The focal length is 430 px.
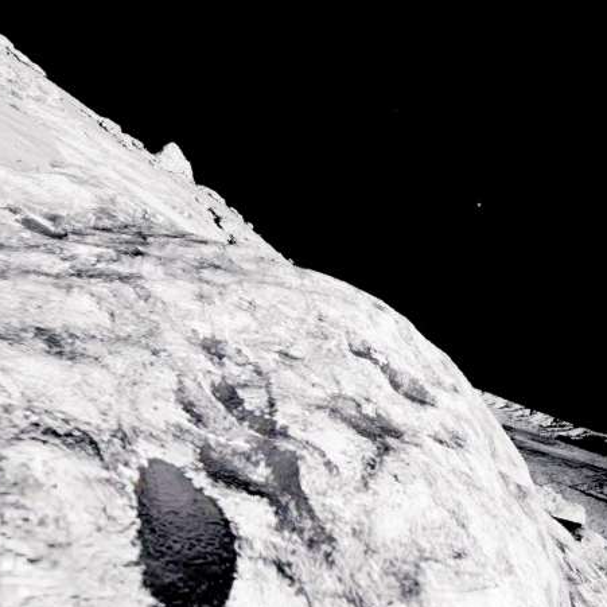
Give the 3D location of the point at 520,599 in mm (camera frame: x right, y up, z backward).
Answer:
(1770, -2452, -3538)

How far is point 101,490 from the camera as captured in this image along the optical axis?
2.13m

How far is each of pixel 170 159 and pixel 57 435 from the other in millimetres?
36594

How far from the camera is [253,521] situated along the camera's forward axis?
2.65m

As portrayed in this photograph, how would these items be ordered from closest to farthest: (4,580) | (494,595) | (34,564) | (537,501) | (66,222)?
(4,580), (34,564), (494,595), (66,222), (537,501)

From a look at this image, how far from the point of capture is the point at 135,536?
2.06 metres

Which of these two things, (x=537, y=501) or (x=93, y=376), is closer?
(x=93, y=376)

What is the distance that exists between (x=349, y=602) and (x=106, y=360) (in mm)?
2419

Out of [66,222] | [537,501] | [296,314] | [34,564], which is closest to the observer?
[34,564]

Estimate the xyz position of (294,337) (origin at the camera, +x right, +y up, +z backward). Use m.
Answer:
(-0.13, -0.41, -4.96)

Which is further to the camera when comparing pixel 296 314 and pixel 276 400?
pixel 296 314

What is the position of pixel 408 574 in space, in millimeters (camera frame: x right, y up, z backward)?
(780, -2041, -3154)

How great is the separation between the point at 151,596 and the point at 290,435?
1.93 meters

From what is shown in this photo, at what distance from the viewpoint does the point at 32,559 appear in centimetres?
160

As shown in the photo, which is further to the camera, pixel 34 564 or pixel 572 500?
pixel 572 500

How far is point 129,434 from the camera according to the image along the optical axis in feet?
8.67

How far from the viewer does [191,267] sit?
5289mm

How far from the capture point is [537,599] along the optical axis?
3825 mm

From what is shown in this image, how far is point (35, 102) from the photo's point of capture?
46.3 ft

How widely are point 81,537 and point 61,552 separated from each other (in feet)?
0.43

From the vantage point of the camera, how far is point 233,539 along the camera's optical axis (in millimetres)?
2398

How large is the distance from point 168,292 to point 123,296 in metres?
0.52

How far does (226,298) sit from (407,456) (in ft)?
8.33
